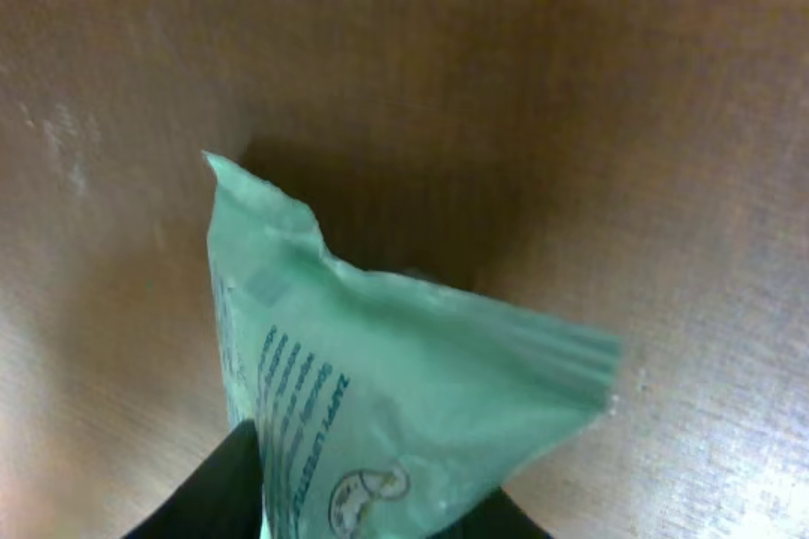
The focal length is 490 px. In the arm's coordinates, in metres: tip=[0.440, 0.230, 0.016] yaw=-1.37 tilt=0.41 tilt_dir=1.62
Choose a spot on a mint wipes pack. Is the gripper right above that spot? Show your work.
Mint wipes pack: pixel (408, 384)
Spot straight below the gripper: (337, 446)
Offset right in the image ≈ 0.015 m
Offset up in the image ≈ 0.023 m
Image right, in the arm's axes = (cos(yaw), sin(yaw)) = (cos(-1.37), sin(-1.37)) = (0.199, -0.980)
Image up, in the arm's axes = (-sin(yaw), cos(yaw)) = (0.980, 0.199)
Move = offset right × image right + offset up × image up = 0.015 × (0.199, -0.980) + 0.023 × (0.980, 0.199) = (0.026, -0.010) m
Goal = tip + move = (0.440, 0.230) + (0.026, -0.010) = (0.466, 0.220) m
Distance to move = √(0.026² + (-0.010)²) = 0.028 m
Lined up (within 0.02 m)? 0.028 ≥ 0.02, so no
